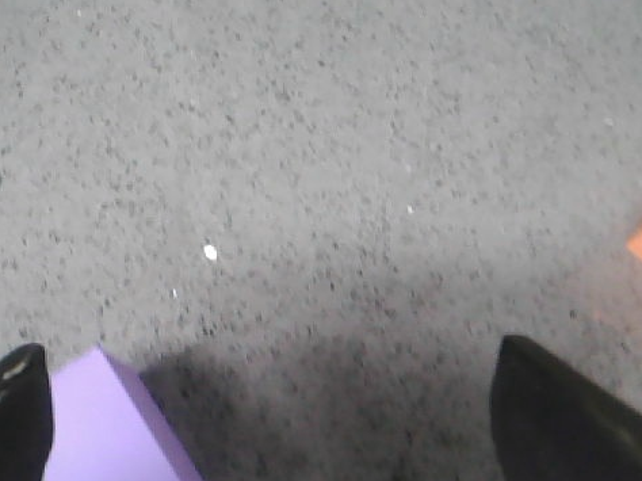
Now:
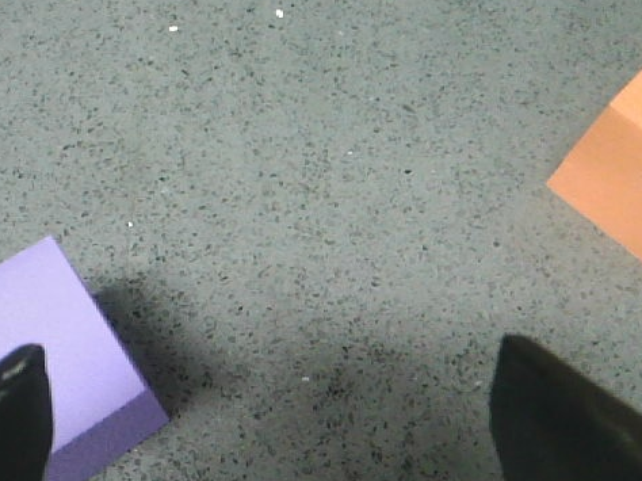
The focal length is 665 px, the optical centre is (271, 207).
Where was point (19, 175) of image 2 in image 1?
[56, 238]
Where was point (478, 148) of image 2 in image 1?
[552, 204]
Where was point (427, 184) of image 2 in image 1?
[495, 246]
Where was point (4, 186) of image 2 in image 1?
[40, 251]
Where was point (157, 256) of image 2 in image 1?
[205, 329]
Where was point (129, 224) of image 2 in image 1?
[174, 292]
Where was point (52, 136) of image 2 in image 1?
[89, 193]
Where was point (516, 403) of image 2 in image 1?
on the gripper
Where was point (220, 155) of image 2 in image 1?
[269, 213]
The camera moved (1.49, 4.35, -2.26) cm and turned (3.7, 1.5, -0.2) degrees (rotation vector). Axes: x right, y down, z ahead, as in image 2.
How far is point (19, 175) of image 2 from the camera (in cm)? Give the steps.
Same point in image 1: (56, 238)
Lens distortion: small
With the camera's turn undone = (56, 238) rotated by (-3.7, -1.5, 0.2) degrees = (35, 281)
Shift in y = 281 - 175 = 106 px
Pixels from centre = 281 - 207 = 74 px
Depth = (focal length · move down - pixels from centre · move ahead) / shift = (665 · 4.35 - 74 · (-2.26)) / 106 = (2892.75 - (-167.24)) / 106 = 3059.99 / 106 = 28.9 cm
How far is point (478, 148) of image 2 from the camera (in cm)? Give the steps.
Same point in image 1: (552, 204)
Lens distortion: small
With the camera's turn undone = (552, 204) rotated by (-3.7, -1.5, 0.2) degrees = (532, 248)
Shift in y = 248 - 148 = 100 px
Pixels from centre = 248 - 207 = 41 px
Depth = (focal length · move down - pixels from centre · move ahead) / shift = (665 · 4.35 - 41 · (-2.26)) / 100 = (2892.75 - (-92.66)) / 100 = 2985.41 / 100 = 29.9 cm
